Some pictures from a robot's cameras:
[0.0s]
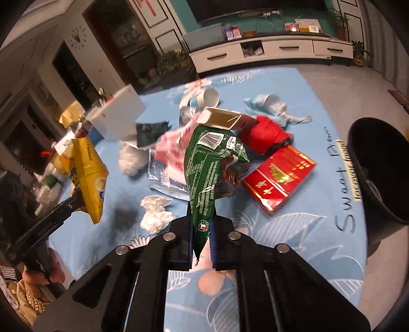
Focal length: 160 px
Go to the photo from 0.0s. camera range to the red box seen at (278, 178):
17.3 cm
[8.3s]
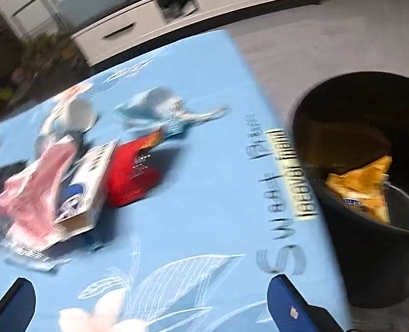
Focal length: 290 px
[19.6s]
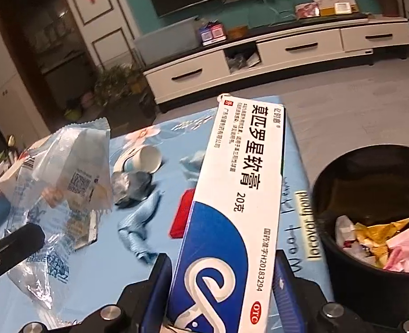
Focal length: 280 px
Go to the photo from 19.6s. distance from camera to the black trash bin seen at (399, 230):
34.1 cm
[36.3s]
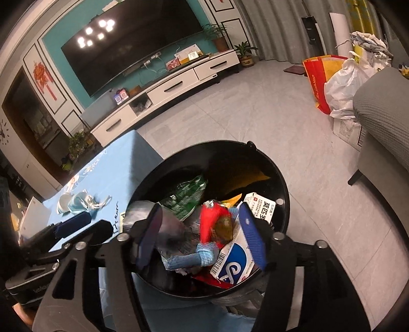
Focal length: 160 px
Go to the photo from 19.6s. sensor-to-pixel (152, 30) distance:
204.2 cm
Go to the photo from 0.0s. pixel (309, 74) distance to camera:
107.9 cm
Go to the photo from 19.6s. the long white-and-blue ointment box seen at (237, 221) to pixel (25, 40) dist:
343.4 cm
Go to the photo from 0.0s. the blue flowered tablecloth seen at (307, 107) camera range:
25.3 cm
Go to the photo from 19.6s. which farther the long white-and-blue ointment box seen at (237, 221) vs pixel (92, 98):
pixel (92, 98)
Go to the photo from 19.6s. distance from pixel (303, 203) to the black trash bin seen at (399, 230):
18.6 cm
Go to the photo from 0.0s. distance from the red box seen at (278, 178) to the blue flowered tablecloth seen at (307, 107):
19.8 cm
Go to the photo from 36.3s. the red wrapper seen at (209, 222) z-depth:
18.2 cm
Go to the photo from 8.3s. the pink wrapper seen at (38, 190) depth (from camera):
25.3 cm
